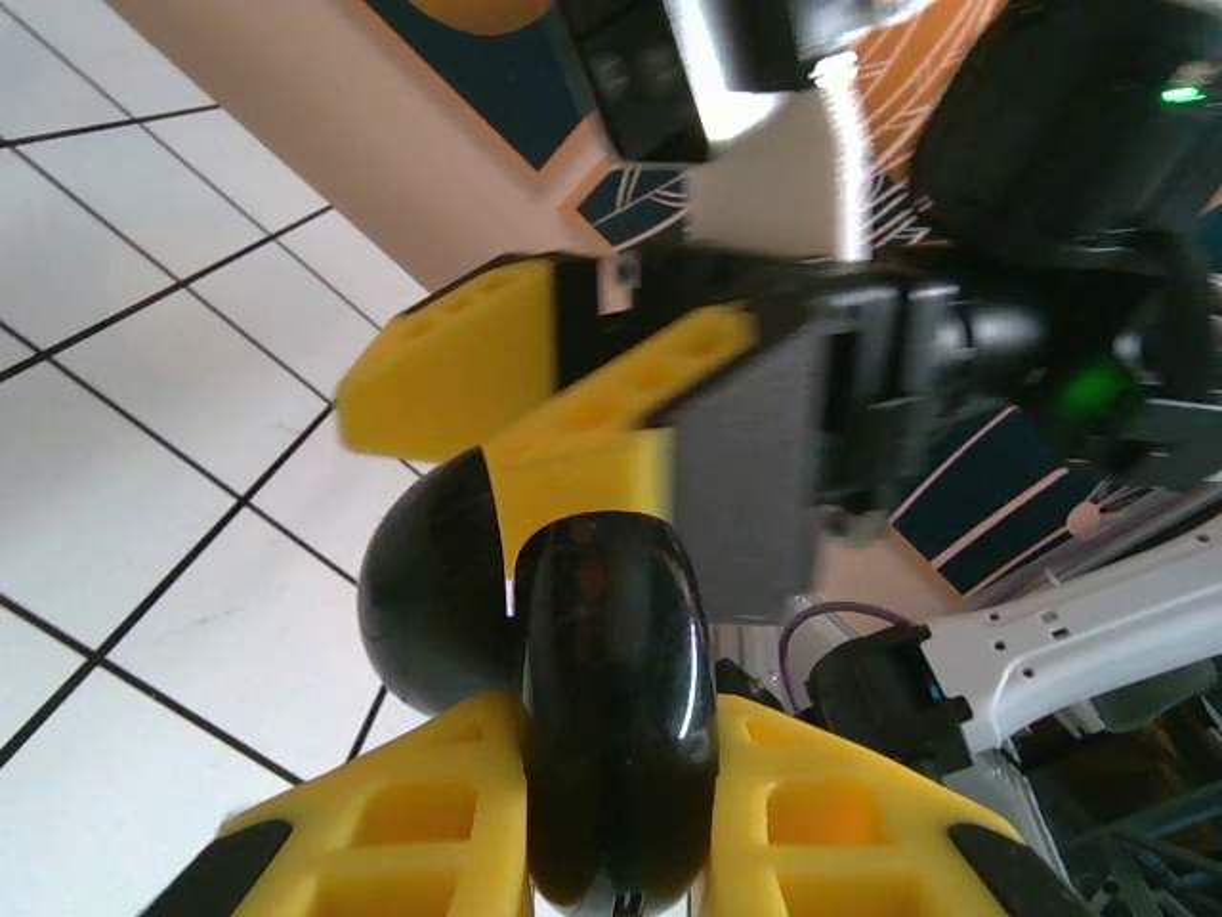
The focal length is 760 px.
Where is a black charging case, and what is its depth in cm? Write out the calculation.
Pixel: (611, 707)
Edge pixels: (522, 718), (717, 710)
Apparent size = sqrt((717 - 522)**2 + (718 - 710)**2) = 195 px
Physical size ~ 1.9 cm
Depth = focal length * physical size / apparent size = 760 * 1.9 / 195 = 7.4 cm
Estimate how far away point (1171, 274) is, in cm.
20.0
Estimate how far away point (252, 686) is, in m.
0.296
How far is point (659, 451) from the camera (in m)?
0.117
